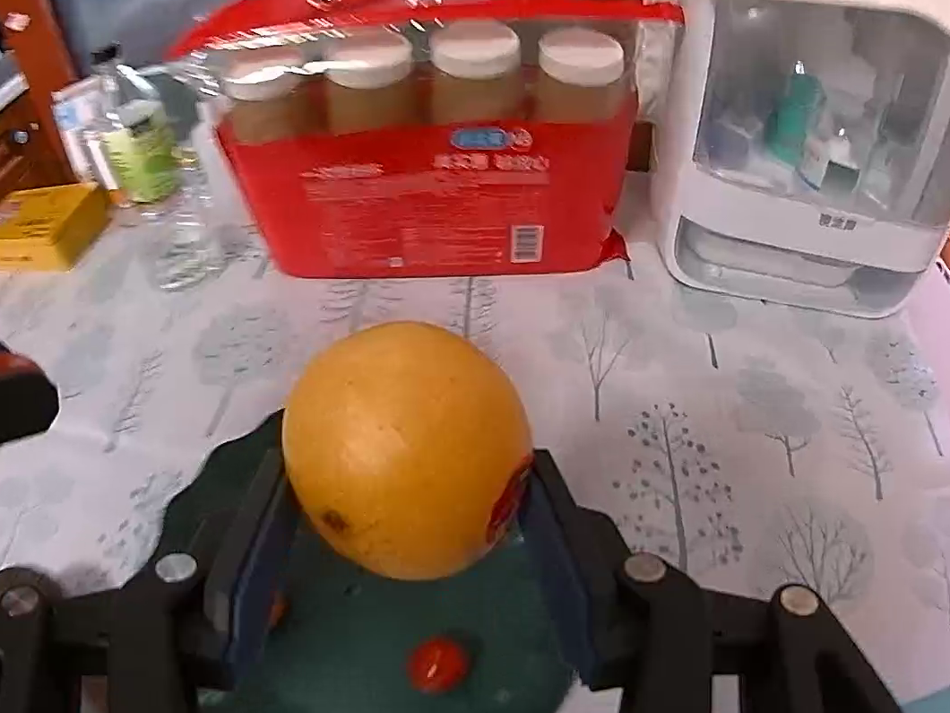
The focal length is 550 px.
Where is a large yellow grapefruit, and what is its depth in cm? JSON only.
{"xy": [407, 447], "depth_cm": 9.2}
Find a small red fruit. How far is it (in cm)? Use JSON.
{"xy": [438, 662], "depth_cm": 22.4}
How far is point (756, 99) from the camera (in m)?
0.340
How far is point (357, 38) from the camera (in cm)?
31.2
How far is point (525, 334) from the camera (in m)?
0.394
